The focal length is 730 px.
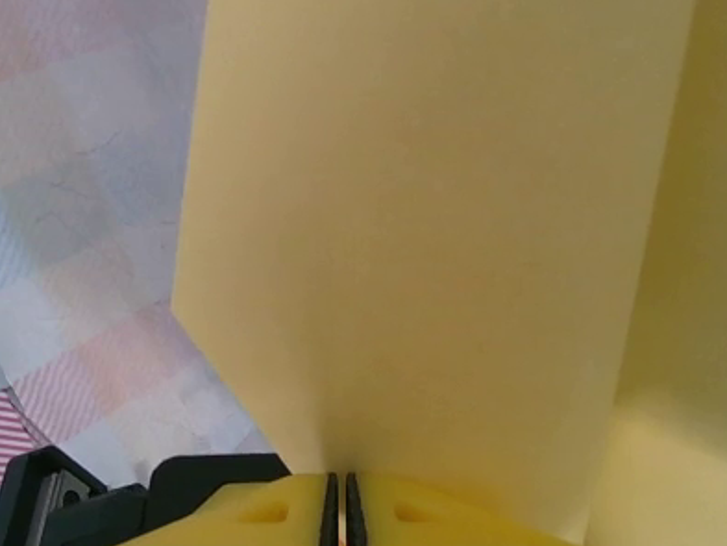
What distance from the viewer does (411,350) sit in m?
0.092

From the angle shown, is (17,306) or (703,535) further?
(17,306)

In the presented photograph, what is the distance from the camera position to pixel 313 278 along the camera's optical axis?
0.318ft

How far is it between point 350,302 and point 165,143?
9.0cm

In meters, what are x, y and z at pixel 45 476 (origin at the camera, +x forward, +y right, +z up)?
(0.150, -0.067, -0.042)

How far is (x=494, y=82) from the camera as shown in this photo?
77 mm

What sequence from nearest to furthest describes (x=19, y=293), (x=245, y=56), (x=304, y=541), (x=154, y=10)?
(x=304, y=541)
(x=245, y=56)
(x=154, y=10)
(x=19, y=293)

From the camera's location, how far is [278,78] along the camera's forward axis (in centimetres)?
9.2

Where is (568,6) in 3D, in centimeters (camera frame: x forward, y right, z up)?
(7.1, 2.0, 2.6)

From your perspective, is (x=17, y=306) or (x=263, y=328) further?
(x=17, y=306)

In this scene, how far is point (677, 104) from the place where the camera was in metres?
0.074

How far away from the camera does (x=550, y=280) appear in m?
0.083

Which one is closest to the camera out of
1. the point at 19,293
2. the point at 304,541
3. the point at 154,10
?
the point at 304,541

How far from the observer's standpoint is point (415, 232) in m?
0.087

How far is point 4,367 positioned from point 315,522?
22.97 inches

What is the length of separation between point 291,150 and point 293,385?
1.32 inches

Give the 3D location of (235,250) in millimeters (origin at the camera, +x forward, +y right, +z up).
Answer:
(107, -19, 3)

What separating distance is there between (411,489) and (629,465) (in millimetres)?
38

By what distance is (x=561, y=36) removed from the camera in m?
0.072

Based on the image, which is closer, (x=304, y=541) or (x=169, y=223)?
(x=304, y=541)

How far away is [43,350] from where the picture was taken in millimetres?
412

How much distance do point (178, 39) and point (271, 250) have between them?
0.062 meters
